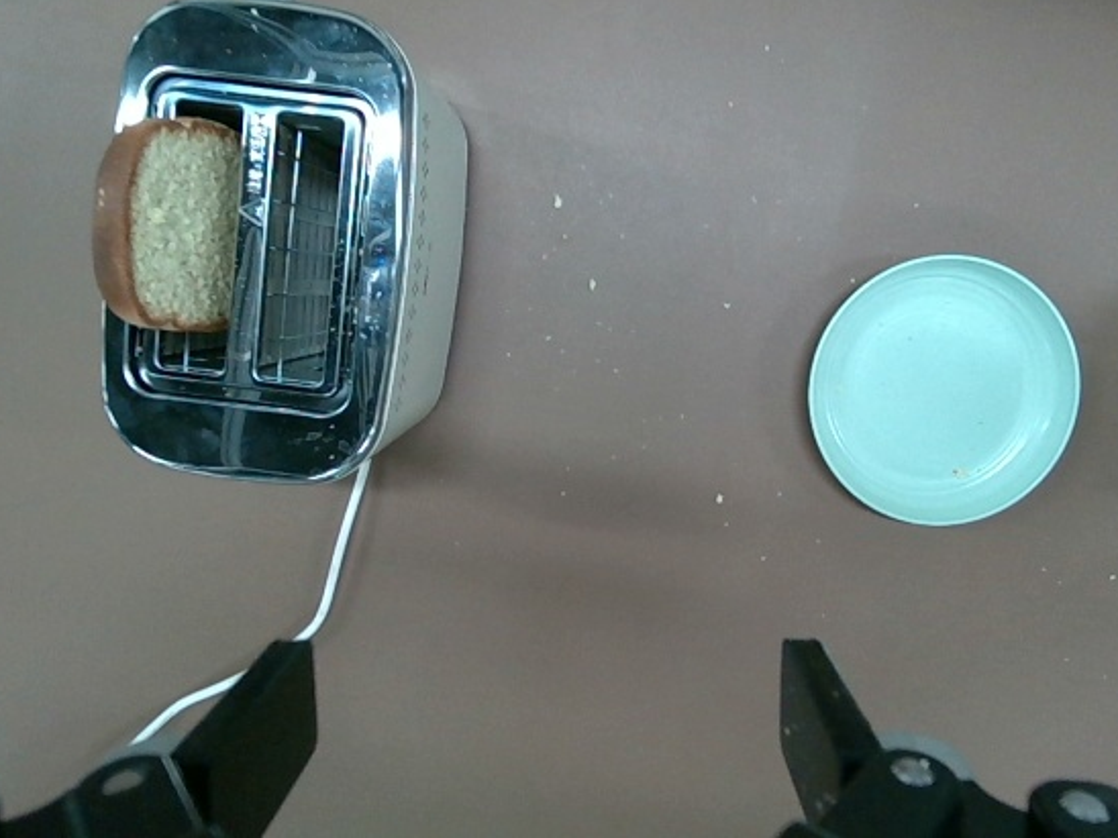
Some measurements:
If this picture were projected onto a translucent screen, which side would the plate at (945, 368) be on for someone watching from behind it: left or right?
left
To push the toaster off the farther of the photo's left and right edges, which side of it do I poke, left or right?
left
